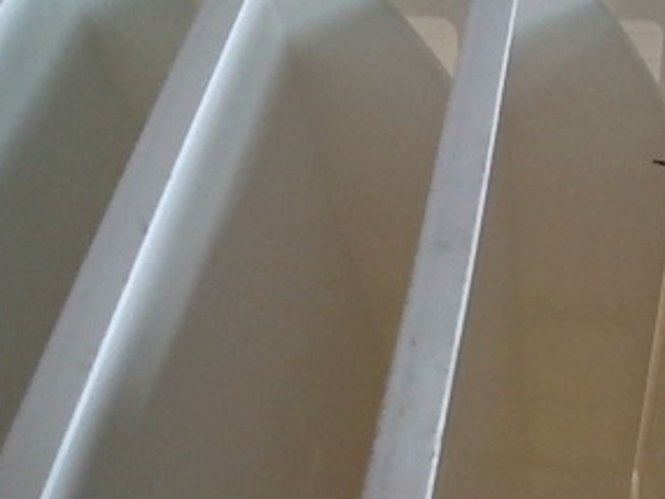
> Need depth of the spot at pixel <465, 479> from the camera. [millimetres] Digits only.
201
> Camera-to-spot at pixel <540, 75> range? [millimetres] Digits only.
258
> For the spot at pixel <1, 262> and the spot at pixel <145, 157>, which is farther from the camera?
spot at pixel <1, 262>
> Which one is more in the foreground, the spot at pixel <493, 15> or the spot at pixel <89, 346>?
spot at pixel <89, 346>
